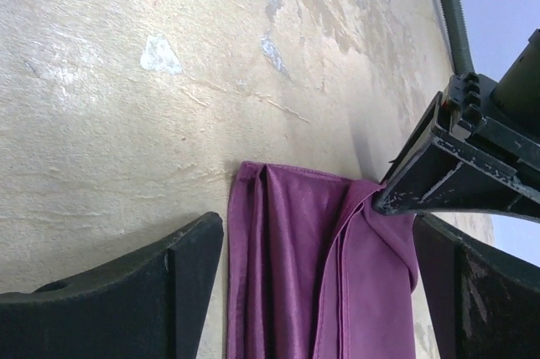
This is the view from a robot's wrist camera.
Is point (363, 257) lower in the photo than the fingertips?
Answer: yes
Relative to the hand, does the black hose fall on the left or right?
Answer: right
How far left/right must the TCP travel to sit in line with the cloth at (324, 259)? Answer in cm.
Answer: right: 0.4
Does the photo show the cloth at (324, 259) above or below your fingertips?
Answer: below
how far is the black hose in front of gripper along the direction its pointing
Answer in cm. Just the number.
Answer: 35.8
